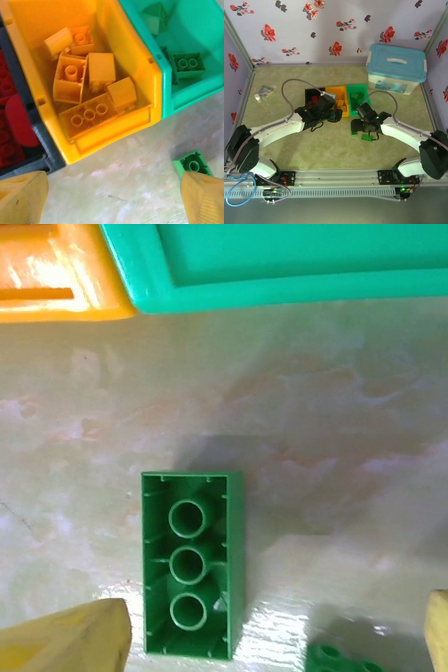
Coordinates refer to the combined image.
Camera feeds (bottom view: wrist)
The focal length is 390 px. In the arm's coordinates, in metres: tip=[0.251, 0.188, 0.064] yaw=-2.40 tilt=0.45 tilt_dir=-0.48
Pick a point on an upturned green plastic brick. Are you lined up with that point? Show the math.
Upturned green plastic brick: at (191, 576)
Where the gripper would land: (300, 555)
Error right in the image ≈ -0.035 m
Error up in the image ≈ -0.002 m
Image right, in the arm's axes = (cos(yaw), sin(yaw)) = (cos(-2.40), sin(-2.40)) = (-0.737, -0.675)
Image up, in the arm's axes = (-sin(yaw), cos(yaw)) = (0.675, -0.737)
Move = error right × image right + error up × image up = -0.035 × (-0.737, -0.675) + (-0.002) × (0.675, -0.737) = (0.024, 0.025) m
Goal = tip + move = (0.251, 0.188) + (0.024, 0.025) = (0.275, 0.213) m
Distance to move = √(0.024² + 0.025²) = 0.035 m
Lined up (within 0.02 m)? 0.035 ≥ 0.02, so no
